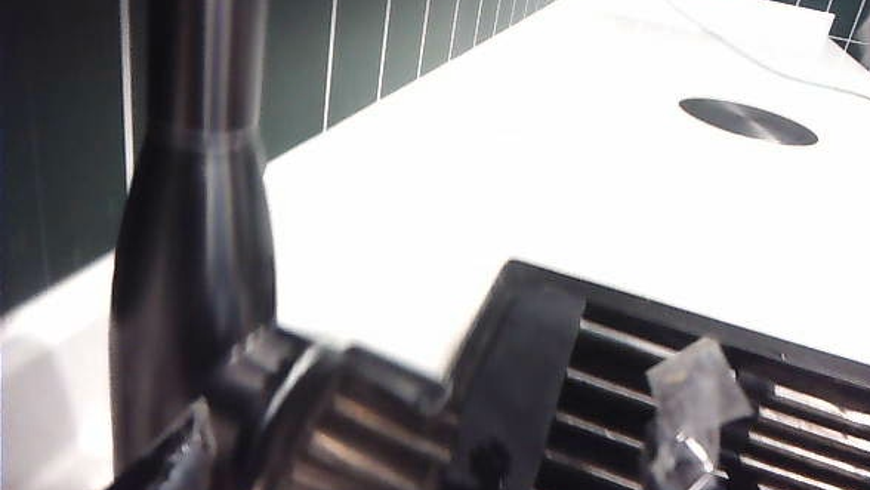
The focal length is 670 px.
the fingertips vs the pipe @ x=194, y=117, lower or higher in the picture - lower
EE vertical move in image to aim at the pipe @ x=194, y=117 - up
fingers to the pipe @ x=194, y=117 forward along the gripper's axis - 71 millimeters
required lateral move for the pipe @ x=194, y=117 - left
